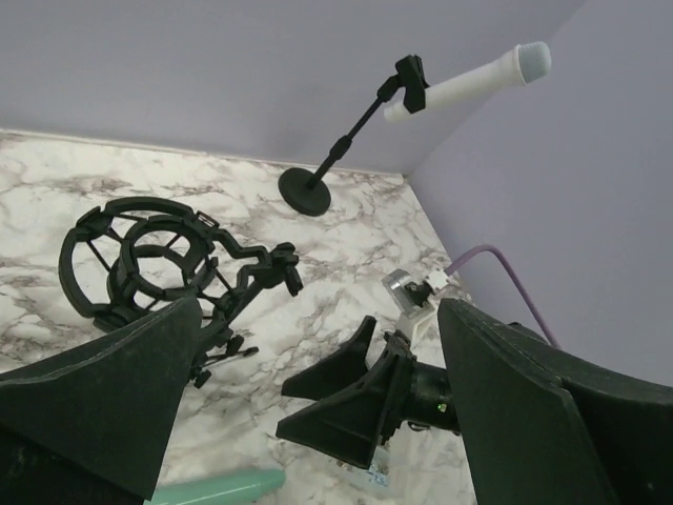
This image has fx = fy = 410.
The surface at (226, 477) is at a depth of 44 centimeters.
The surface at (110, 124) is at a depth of 59 centimeters.
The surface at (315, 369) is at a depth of 43 centimeters.
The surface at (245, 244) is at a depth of 65 centimeters.
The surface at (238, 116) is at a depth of 68 centimeters.
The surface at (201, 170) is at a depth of 68 centimeters.
